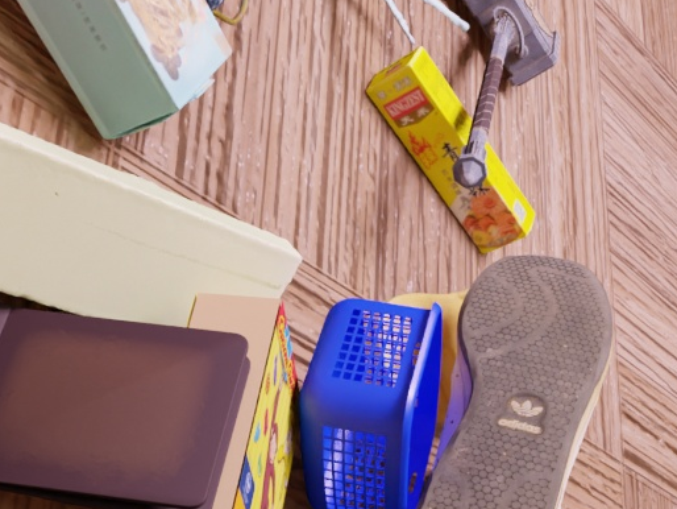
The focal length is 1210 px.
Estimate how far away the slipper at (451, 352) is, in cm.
78.5
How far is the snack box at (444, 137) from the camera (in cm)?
83.0
